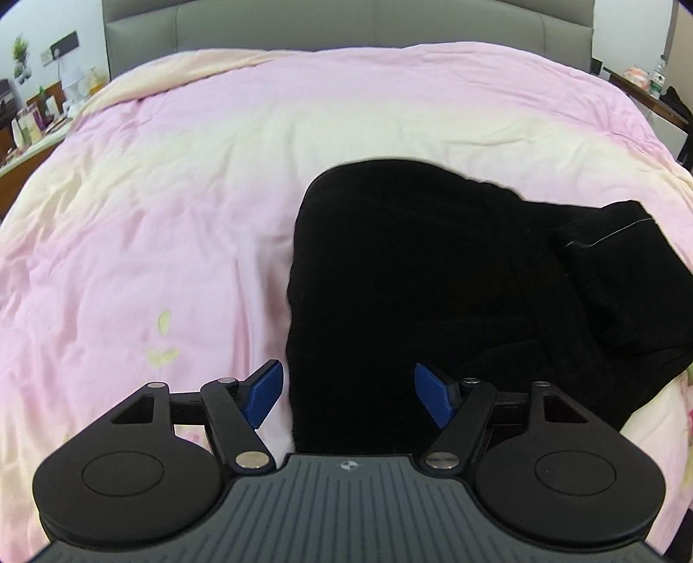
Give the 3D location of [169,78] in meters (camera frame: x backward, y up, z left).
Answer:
(-0.549, 0.489, 0.415)

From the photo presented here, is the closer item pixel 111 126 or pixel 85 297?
pixel 85 297

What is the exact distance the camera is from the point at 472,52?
1.968ft

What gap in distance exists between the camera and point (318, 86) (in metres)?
0.513

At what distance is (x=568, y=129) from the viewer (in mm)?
494

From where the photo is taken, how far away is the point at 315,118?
0.434 meters

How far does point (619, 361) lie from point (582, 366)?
4.9 cm

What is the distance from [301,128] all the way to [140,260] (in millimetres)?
283

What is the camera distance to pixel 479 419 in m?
0.076

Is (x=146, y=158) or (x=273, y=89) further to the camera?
(x=273, y=89)

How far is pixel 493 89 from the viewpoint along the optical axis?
567mm

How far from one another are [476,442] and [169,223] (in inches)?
13.57

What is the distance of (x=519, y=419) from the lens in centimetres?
8.2

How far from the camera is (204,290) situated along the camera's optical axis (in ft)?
0.847

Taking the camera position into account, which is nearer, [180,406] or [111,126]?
[180,406]

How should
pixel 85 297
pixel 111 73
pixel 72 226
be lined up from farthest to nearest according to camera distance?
pixel 111 73 → pixel 72 226 → pixel 85 297

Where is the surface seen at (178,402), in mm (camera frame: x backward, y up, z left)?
(-85, -34, 51)

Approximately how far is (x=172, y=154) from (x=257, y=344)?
1.103 ft

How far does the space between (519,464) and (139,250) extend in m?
0.348

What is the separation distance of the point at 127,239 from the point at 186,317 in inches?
5.55

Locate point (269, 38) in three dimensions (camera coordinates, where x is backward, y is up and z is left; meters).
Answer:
(-0.739, 0.753, 0.237)

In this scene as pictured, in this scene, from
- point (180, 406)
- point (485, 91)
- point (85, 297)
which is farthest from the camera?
point (485, 91)

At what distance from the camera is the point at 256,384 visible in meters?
0.108
